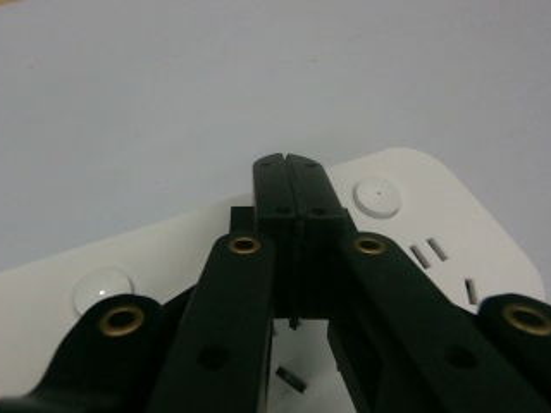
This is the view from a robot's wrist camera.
**what is distance of the power strip near [445, 233] to the camera
Give it in millimetres.**
114 mm.

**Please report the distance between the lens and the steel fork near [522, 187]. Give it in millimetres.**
I can't answer that: there isn't a steel fork in the photo.

